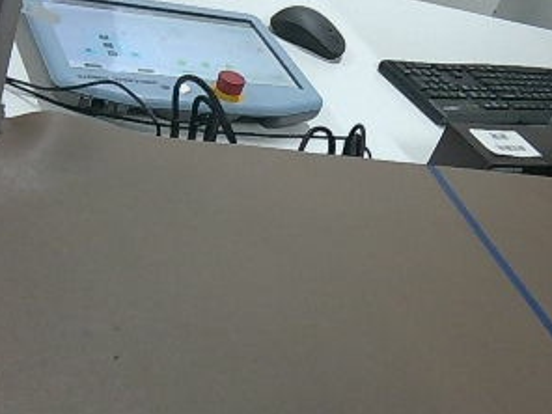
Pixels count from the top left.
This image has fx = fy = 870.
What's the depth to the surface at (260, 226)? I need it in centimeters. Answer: 59.4 centimeters
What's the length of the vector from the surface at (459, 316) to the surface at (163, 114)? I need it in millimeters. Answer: 390 millimeters
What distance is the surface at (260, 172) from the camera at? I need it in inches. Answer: 25.6 inches
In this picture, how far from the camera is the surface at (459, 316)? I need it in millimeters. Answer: 590 millimeters
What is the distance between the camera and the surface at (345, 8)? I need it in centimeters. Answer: 133.2 centimeters
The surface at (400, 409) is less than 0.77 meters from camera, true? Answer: yep
